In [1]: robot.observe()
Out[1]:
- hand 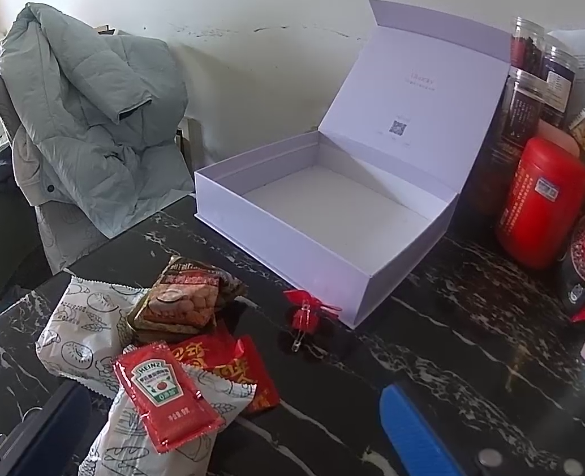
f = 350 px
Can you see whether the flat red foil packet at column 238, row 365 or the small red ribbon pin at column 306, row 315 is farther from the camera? The small red ribbon pin.
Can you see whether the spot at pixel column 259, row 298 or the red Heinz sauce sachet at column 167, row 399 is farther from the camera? The spot at pixel column 259, row 298.
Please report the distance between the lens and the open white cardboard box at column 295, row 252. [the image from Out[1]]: Roughly 30.3 cm.
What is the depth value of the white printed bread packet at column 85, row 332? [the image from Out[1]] Roughly 21.1 cm.
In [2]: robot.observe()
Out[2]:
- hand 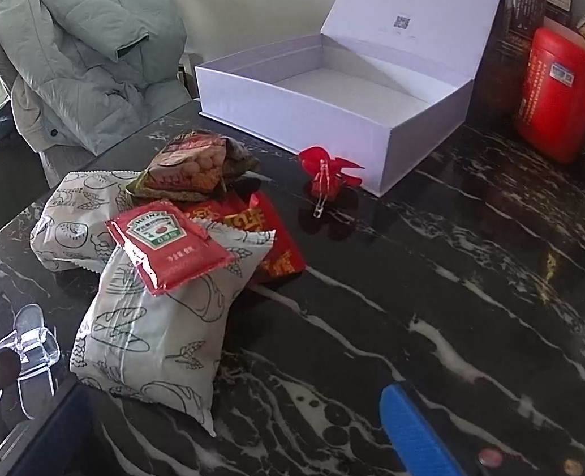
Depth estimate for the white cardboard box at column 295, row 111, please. Roughly 27.5 cm.
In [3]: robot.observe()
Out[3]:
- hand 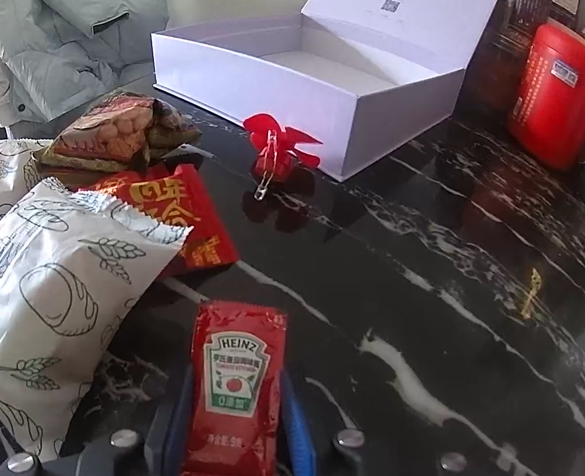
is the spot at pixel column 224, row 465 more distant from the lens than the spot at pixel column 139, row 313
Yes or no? No.
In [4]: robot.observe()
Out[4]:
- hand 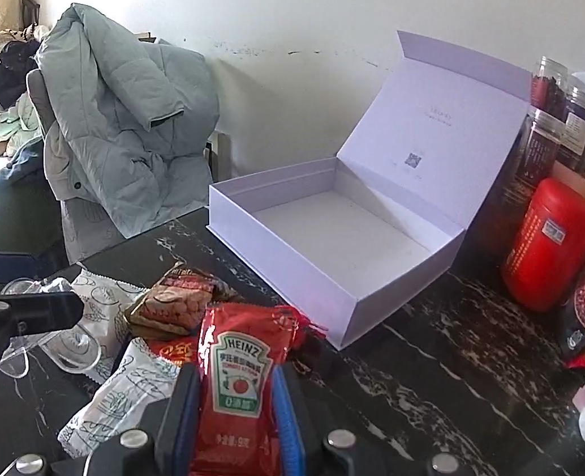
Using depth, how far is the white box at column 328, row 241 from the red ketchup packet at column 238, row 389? Roughly 32.3 cm.
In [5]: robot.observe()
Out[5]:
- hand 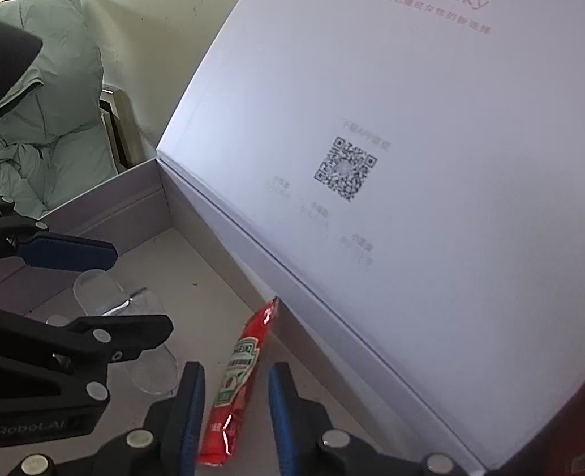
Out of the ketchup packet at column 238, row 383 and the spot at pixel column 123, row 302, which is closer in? The ketchup packet at column 238, row 383.
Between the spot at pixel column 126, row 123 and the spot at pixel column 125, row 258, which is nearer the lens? The spot at pixel column 125, row 258.
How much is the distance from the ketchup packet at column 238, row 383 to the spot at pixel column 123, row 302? Roughly 9.2 cm.
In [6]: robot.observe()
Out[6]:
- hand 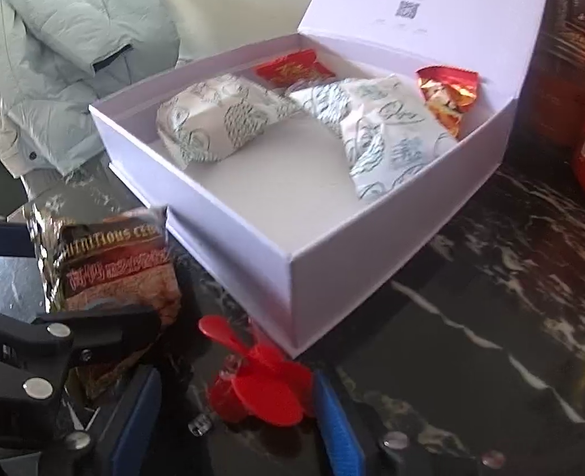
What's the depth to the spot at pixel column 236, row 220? Roughly 11.3 cm.
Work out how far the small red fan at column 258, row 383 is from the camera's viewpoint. Roughly 11.1 cm.
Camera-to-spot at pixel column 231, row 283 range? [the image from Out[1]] Roughly 27.2 cm.
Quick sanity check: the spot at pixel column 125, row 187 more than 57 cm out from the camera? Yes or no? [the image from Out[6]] No.
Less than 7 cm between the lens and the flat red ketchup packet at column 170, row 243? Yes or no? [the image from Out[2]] No.
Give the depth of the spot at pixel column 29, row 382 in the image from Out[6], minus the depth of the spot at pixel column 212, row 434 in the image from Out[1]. -11.1 cm.
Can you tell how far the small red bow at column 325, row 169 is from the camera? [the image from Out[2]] Roughly 24.4 cm.
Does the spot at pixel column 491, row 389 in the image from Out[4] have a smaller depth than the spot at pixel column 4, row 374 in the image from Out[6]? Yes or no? No.
